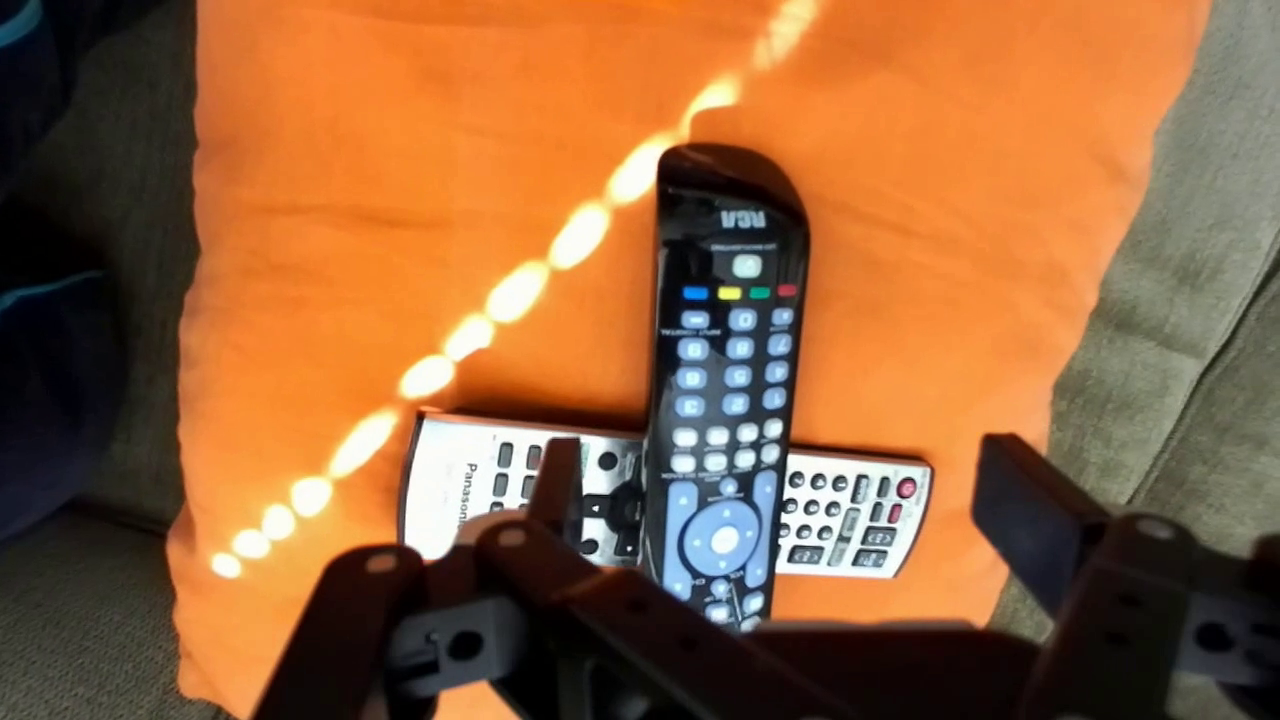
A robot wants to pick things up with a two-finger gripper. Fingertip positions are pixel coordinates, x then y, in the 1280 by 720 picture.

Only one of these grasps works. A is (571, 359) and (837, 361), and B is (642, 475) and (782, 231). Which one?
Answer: A

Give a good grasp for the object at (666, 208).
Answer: [[601, 362], [808, 369]]

